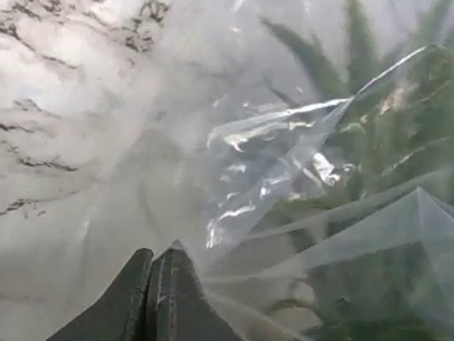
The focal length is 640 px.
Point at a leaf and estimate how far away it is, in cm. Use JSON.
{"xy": [308, 55], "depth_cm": 22.1}
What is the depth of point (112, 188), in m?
0.18
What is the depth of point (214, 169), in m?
0.20
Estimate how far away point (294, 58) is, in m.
0.22
